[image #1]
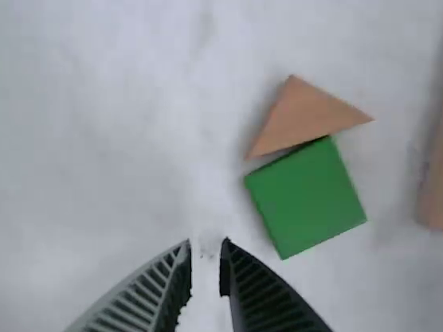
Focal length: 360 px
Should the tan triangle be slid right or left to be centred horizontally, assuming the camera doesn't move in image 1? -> Left
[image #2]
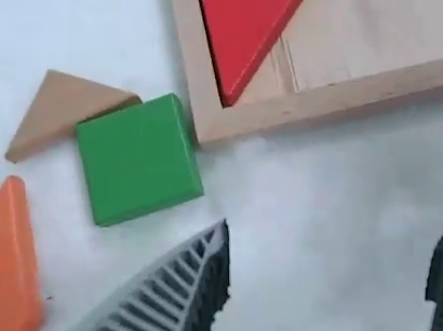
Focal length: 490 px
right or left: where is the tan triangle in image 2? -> Left
